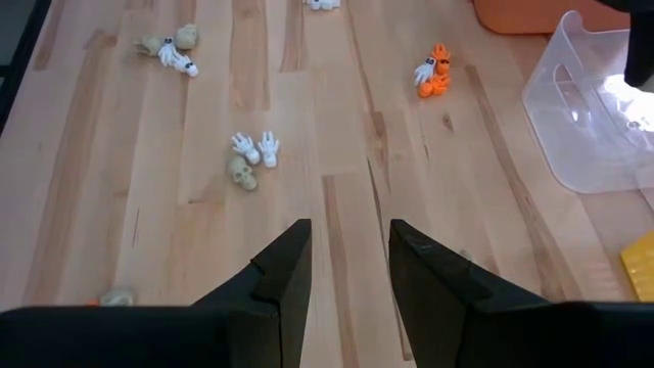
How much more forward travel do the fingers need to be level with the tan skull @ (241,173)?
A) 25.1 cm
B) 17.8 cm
B) 17.8 cm
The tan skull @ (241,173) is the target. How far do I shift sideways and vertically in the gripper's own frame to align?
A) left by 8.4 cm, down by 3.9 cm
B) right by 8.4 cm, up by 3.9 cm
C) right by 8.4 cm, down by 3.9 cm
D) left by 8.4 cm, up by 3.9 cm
A) left by 8.4 cm, down by 3.9 cm
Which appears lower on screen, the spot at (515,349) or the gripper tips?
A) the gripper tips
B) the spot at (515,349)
B) the spot at (515,349)
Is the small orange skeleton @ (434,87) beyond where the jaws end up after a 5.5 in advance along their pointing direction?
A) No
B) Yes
B) Yes
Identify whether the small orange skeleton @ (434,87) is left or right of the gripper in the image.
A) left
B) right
B) right
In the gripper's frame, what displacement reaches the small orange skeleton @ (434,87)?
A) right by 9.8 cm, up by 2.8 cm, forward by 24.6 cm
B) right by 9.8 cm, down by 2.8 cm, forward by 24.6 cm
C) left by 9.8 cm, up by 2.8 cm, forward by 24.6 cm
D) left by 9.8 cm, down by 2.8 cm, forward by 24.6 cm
A) right by 9.8 cm, up by 2.8 cm, forward by 24.6 cm
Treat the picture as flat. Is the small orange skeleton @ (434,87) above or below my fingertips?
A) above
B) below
A) above
